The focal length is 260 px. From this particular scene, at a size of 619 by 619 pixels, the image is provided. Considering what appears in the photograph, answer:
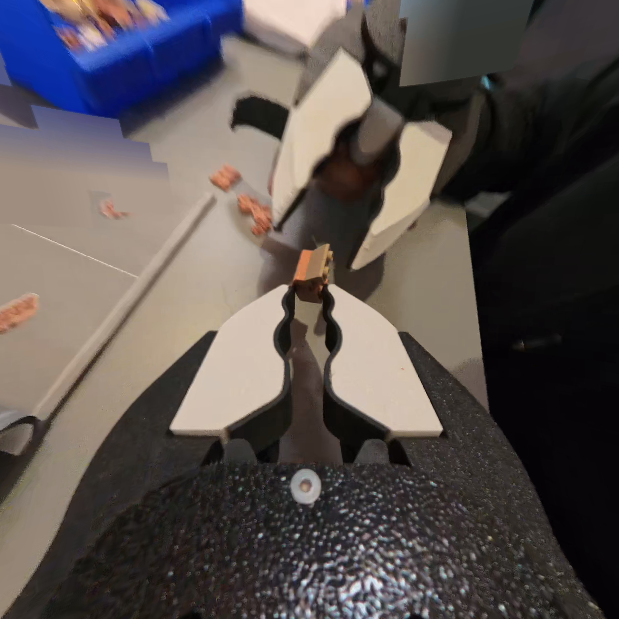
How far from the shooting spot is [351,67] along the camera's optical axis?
13.2 cm

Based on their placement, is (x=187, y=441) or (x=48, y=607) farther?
(x=187, y=441)

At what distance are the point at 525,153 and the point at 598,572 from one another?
0.361 m

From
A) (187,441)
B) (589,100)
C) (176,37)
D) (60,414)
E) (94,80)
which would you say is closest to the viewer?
(187,441)

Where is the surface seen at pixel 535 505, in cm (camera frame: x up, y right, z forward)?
(-3.8, 4.4, 5.0)

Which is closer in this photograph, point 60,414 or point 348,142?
point 60,414

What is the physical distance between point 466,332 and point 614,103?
22.6 cm

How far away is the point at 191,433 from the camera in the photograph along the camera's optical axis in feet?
0.203

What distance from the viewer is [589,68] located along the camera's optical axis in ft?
0.814

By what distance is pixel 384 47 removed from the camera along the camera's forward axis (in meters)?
0.131

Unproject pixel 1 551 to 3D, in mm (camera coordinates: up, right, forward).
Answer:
(-104, -133, 112)

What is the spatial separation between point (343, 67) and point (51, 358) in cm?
21.5

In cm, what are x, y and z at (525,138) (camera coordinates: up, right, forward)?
(18.4, 23.2, 27.9)

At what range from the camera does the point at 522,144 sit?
281mm

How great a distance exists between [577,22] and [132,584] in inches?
37.79

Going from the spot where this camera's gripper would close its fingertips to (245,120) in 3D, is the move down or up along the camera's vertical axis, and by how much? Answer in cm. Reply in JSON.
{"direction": "up", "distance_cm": 12.1}

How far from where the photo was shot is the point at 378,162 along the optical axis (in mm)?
182

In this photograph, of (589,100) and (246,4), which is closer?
(589,100)

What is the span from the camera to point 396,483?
0.049 meters

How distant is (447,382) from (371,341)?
0.025m

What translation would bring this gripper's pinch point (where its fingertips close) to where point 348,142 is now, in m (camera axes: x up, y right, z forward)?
(0.104, 0.028, 0.036)

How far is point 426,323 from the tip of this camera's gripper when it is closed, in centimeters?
14.1

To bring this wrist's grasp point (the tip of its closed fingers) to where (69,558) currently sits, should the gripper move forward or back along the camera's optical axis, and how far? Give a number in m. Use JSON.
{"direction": "back", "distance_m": 0.099}

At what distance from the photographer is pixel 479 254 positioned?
0.298m

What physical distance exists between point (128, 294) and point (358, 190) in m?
0.177

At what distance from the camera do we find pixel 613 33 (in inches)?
19.56

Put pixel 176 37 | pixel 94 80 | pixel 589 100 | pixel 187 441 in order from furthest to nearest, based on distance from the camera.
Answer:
pixel 589 100, pixel 176 37, pixel 94 80, pixel 187 441
